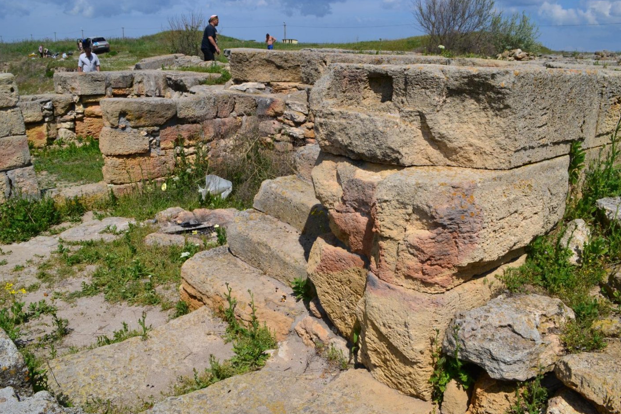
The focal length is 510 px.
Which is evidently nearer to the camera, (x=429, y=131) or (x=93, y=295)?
(x=429, y=131)

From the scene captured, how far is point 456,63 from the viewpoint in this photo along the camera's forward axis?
5.20m

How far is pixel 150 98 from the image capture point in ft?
24.7

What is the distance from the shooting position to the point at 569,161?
3158 millimetres

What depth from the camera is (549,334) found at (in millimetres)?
2488

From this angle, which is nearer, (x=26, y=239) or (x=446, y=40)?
(x=26, y=239)

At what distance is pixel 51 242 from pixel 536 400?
18.5 ft

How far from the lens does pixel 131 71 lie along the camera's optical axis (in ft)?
36.5

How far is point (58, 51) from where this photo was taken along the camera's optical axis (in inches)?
1012

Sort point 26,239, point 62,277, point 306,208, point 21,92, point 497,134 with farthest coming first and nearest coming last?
point 21,92 → point 26,239 → point 62,277 → point 306,208 → point 497,134

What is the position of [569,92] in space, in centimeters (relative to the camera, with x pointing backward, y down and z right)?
(-284, -63, 143)

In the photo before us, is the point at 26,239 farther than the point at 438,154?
Yes

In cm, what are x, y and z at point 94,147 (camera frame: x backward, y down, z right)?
(-986, -115, -422)

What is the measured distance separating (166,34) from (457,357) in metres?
30.5

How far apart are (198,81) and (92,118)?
2.33 m

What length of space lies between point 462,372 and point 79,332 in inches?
127

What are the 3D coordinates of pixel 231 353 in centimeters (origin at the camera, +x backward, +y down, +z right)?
(-367, 107, -57)

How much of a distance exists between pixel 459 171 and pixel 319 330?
5.00ft

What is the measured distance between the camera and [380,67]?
3.01 meters

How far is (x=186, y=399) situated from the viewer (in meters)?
2.98

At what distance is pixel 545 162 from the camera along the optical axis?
2.89m

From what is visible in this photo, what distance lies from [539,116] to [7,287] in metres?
4.82

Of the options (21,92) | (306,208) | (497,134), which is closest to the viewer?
(497,134)
